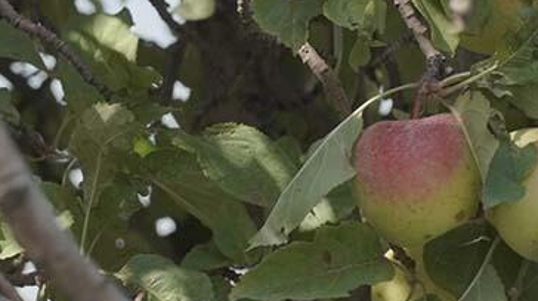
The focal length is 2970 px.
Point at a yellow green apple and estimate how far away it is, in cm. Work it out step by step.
Pixel: (416, 179)
Opposite edges: (410, 253), (421, 118)
Size in the image = √((421 - 410)² + (253 - 118)²) = 135 px
Actual size ≈ 5.9 cm
Distance from the camera = focal length · actual size / size in the image = 2970 · 5.9 / 135 = 129.8 cm
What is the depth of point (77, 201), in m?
1.46
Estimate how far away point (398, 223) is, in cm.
130.7
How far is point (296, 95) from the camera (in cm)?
185.5
